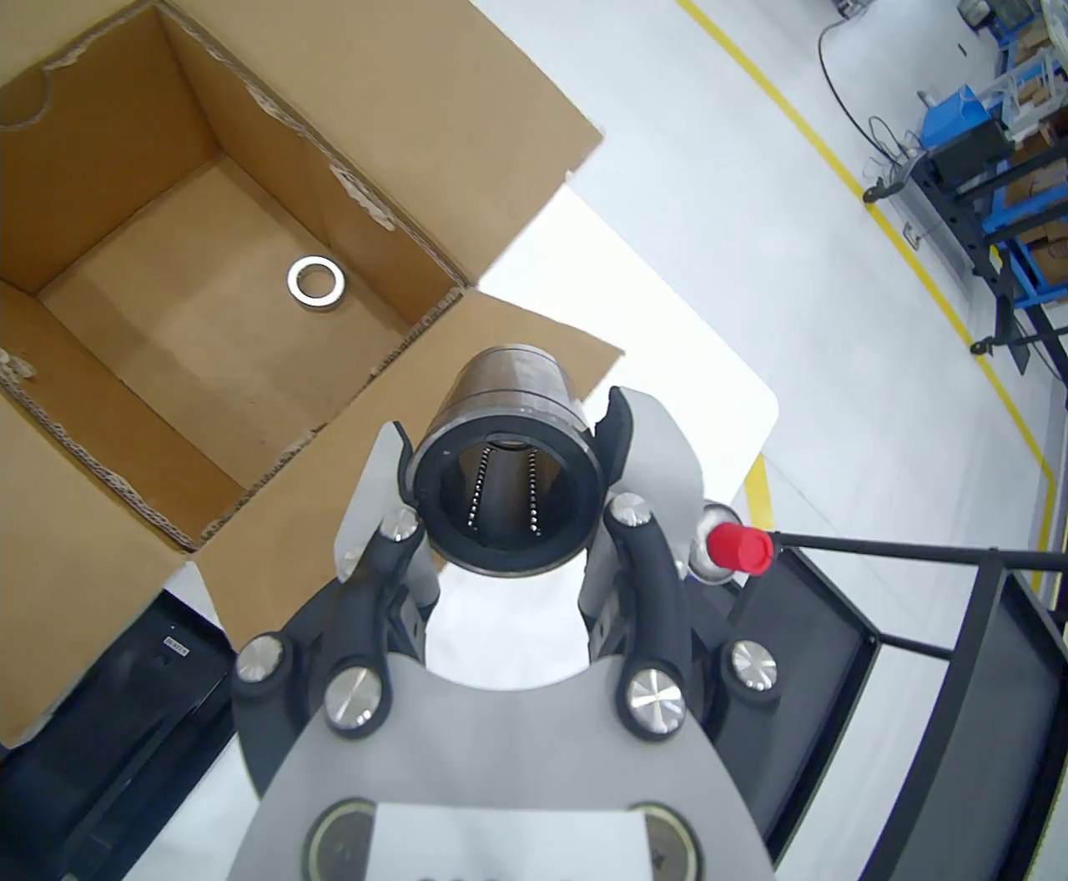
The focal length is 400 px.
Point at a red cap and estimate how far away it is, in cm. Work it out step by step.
Position in the image: (743, 549)
Endpoints: (735, 571), (744, 526)
Apparent span = √((744 − 735)² + (571 − 526)²) = 46 px
Actual span ≈ 3.2 cm
Depth = focal length × actual span ÷ apparent span = 400 × 3.2 ÷ 46 = 27.8 cm
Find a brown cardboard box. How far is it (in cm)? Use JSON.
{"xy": [183, 148], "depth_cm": 33.6}
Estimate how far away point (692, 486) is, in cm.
9.1
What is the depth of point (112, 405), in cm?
27.8
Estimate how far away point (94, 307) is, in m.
0.325
